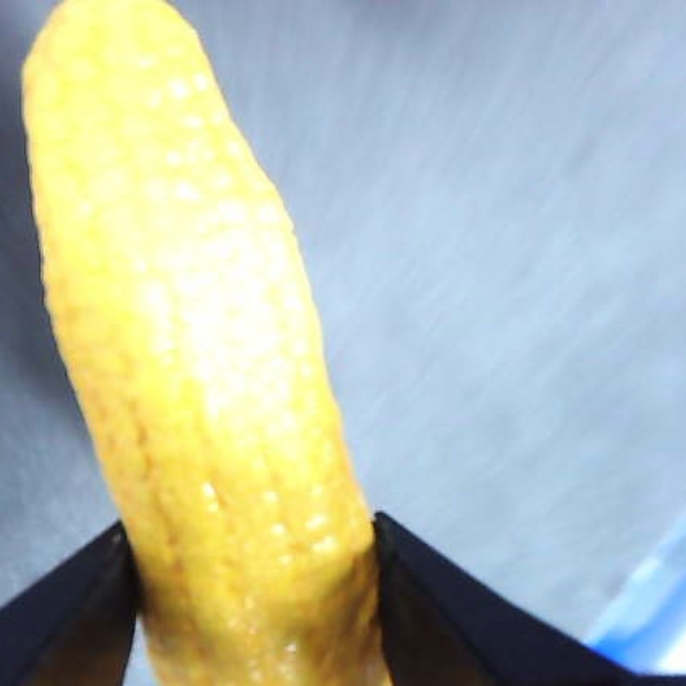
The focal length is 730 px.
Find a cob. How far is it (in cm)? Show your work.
Pixel: (194, 406)
Edge pixels: (87, 422), (322, 356)
Size in the image = √((322 − 87)² + (422 − 356)²) = 244 px
Physical size ≈ 3.5 cm
Distance = focal length × physical size / size in the image = 730 × 3.5 / 244 = 10.5 cm
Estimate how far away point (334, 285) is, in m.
0.266
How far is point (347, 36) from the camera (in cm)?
27.1
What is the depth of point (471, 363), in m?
0.274
